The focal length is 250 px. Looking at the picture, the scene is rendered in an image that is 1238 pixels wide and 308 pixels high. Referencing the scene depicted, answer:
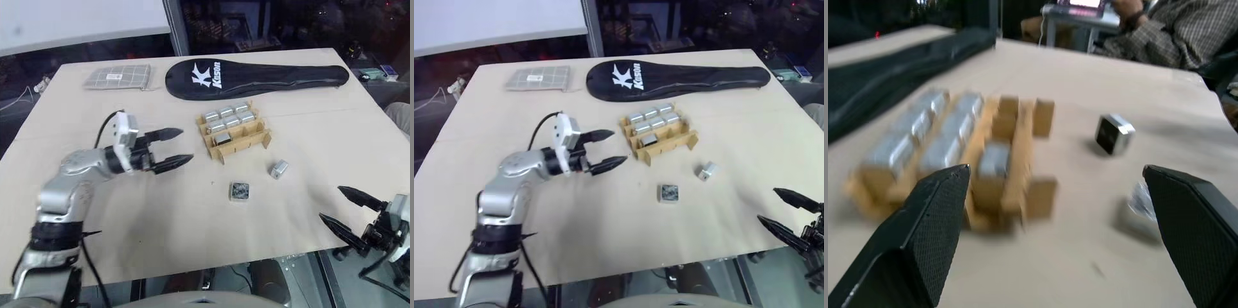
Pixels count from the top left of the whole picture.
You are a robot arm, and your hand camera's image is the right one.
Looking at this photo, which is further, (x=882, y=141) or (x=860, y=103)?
(x=860, y=103)

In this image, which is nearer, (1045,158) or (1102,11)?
(1045,158)

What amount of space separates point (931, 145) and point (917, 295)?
174mm

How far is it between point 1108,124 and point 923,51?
36.8 cm

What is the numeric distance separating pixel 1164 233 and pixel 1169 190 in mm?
15

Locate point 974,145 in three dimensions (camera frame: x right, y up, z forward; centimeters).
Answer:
(-5.5, 1.0, 24.3)

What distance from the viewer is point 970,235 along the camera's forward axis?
20.5cm

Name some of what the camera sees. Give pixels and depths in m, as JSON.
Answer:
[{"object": "checked shirt", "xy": [1161, 33], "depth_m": 0.825}, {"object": "tray", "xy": [1042, 117], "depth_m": 0.316}]

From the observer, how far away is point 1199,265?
0.226ft

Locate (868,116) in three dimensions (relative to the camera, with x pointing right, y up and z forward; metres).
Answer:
(-0.202, 0.049, 0.308)

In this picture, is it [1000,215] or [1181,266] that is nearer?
[1181,266]

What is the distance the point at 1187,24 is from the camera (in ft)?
2.54

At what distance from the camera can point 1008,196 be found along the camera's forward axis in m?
0.19

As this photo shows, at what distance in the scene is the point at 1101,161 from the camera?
0.30 metres

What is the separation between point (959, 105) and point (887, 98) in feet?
0.45

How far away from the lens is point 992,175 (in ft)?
0.66

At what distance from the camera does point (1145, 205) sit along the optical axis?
215 mm

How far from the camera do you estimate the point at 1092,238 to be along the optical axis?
21.1 centimetres
